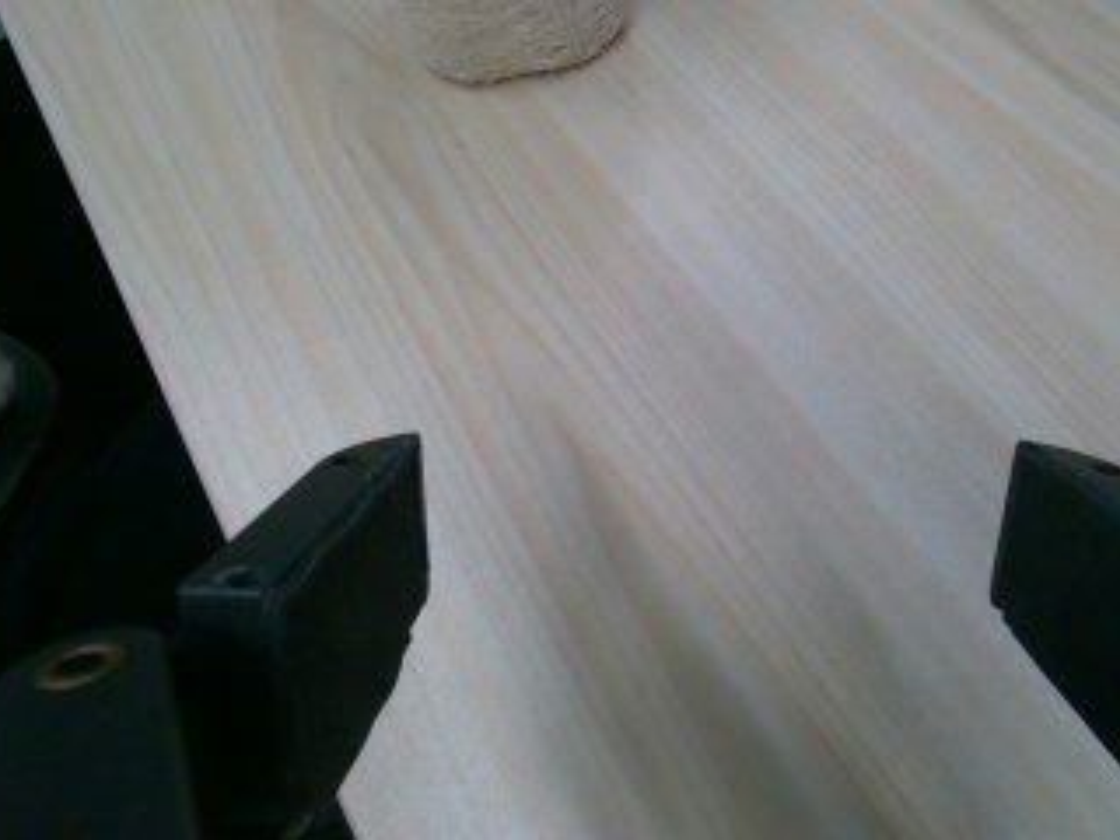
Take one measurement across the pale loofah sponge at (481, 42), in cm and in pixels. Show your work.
Physical size ≈ 5.0 cm
Opposite edges: (414, 42), (607, 42)
Apparent size = 607 − 414 = 193 px
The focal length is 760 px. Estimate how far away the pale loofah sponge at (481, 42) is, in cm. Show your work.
Depth = focal length × physical size / apparent size = 760 × 5.0 / 193 = 19.7 cm
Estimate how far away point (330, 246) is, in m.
0.177
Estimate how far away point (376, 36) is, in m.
0.200
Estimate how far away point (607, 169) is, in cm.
17.6
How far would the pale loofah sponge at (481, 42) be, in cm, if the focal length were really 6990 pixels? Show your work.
Depth = focal length × physical size / apparent size = 6990 × 5.0 / 193 = 181.1 cm
